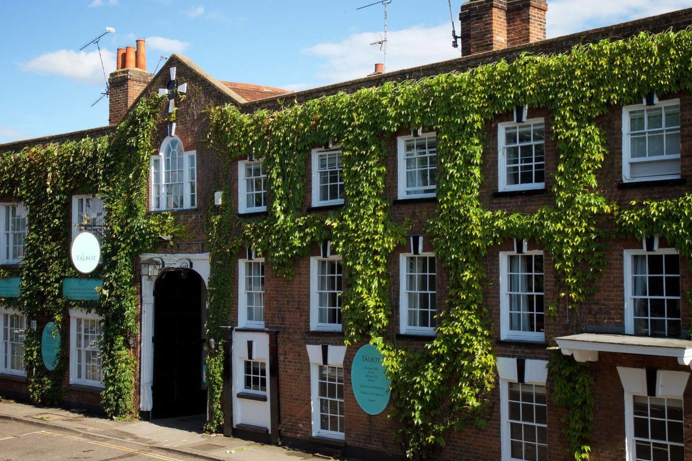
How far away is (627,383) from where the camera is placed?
1366 cm

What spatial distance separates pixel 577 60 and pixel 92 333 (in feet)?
56.9

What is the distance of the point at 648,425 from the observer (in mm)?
13675

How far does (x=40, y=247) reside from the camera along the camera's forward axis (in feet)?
85.2

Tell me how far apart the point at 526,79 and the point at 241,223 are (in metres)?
8.59

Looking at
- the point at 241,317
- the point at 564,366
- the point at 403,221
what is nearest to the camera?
the point at 564,366

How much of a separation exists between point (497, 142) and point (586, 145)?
6.56 ft

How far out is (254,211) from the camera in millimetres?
20417

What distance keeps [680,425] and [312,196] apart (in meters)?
9.53

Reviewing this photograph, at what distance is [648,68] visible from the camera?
13484 millimetres

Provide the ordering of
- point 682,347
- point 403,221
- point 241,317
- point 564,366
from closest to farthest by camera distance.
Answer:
point 682,347
point 564,366
point 403,221
point 241,317

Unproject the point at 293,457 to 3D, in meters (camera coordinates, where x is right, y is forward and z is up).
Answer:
(-1.23, 18.52, -5.28)

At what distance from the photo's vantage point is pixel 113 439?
68.6 ft

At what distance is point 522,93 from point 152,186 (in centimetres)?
1219

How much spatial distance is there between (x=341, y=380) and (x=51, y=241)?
12175mm

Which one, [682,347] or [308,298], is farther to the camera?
[308,298]

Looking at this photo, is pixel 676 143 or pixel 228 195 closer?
pixel 676 143

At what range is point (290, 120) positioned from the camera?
1915 centimetres

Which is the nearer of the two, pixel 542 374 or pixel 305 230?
pixel 542 374

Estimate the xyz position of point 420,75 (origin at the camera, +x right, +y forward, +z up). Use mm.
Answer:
(1601, 17008, 3340)

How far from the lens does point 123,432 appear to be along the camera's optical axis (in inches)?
851

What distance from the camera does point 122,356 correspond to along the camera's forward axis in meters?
23.1

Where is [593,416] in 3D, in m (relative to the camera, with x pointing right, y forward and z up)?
(4.46, 14.14, -3.35)
